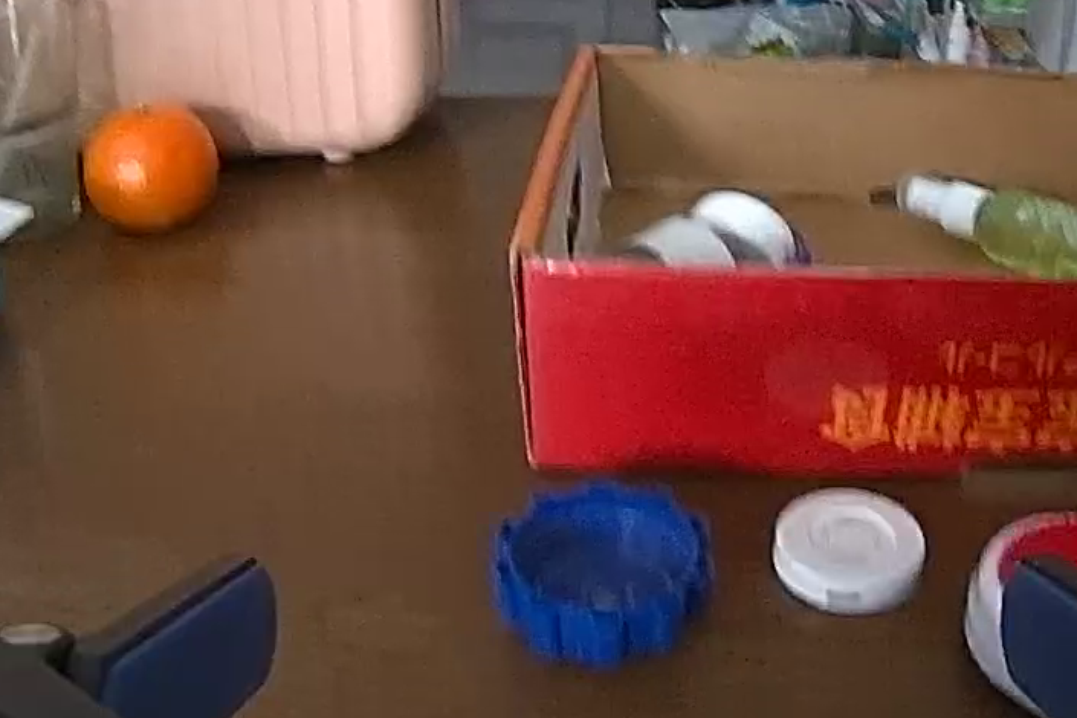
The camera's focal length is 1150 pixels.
Sweeping a sheet leftward across the whole view, which ends up covered first: the green spray bottle at (1031, 226) or the white round lid at (845, 553)? Format: JSON
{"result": "the green spray bottle"}
If the arm must approach the blue ridged lid at (598, 570) from the side without crossing over the green spray bottle at (1031, 226) in the image, should it come from the left or right? Format: JSON
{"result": "left"}
